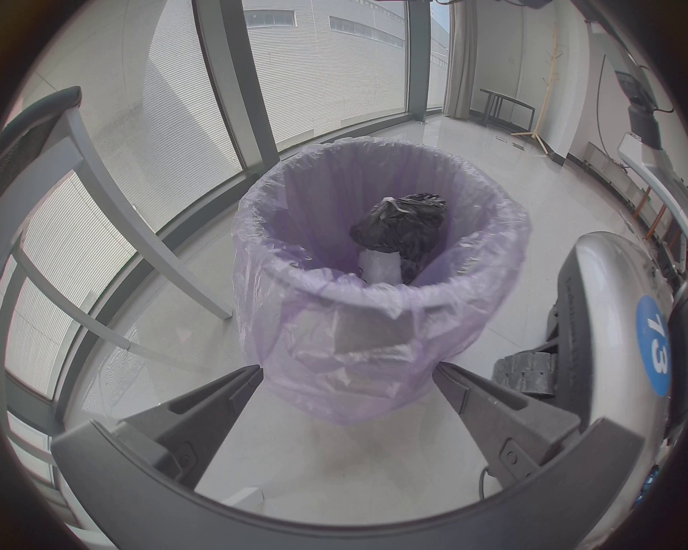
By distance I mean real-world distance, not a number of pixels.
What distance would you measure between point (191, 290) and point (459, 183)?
38.7 centimetres

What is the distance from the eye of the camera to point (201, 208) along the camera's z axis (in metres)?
0.488

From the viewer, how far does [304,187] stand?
0.617 feet

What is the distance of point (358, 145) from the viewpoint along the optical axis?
205 millimetres

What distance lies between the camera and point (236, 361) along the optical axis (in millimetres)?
280

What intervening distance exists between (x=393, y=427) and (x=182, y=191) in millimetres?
822

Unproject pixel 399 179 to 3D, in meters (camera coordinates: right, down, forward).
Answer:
(0.073, -0.127, 0.223)

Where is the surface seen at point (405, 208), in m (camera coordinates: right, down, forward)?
(0.061, -0.068, 0.175)

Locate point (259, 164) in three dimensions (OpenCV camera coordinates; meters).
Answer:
(-0.276, -0.368, 0.520)

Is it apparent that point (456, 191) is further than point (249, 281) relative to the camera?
Yes

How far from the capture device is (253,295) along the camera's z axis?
0.337 feet

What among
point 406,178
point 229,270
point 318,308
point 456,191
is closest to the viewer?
point 318,308

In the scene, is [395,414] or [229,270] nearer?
[395,414]

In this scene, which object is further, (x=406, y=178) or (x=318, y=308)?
(x=406, y=178)

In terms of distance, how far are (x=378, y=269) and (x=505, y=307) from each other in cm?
30.4

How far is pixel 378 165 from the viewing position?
8.65 inches

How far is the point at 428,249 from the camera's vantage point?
0.201 metres

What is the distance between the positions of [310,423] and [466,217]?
0.331 m

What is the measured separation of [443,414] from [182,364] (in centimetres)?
47.2

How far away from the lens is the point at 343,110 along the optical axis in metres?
0.768

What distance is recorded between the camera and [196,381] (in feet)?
0.836

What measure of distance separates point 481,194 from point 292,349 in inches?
7.86

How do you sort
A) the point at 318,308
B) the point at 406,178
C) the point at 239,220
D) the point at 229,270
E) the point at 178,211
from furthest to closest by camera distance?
1. the point at 178,211
2. the point at 229,270
3. the point at 406,178
4. the point at 239,220
5. the point at 318,308
